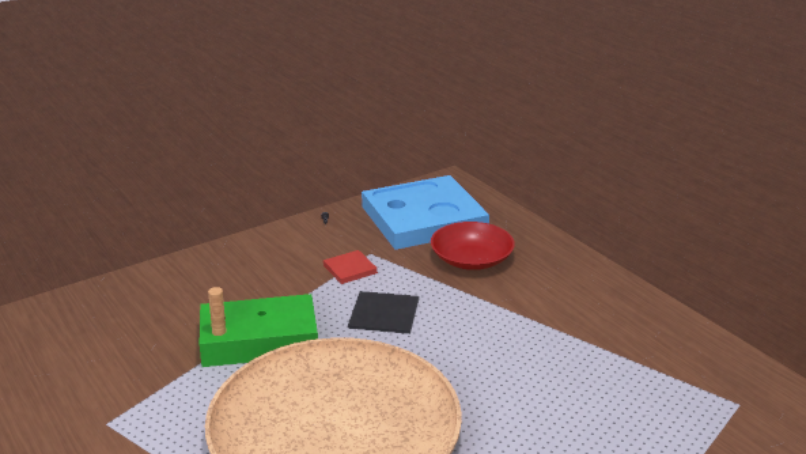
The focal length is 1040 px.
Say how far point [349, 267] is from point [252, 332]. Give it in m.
0.210
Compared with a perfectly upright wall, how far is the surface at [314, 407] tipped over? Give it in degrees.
90
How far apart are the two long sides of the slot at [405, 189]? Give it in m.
0.029
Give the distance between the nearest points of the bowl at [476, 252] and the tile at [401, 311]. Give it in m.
0.069
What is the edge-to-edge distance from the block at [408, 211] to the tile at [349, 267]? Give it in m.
0.050
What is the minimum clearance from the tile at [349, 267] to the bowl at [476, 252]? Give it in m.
0.078
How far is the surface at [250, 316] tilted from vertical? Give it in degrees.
89
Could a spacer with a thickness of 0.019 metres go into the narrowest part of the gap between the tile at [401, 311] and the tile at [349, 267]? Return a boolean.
true
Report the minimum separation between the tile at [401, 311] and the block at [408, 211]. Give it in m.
0.115
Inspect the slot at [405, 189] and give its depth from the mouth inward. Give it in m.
0.005
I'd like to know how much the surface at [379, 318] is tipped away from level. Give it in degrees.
0
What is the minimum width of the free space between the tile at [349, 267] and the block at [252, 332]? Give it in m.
0.078
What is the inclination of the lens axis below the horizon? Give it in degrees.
30
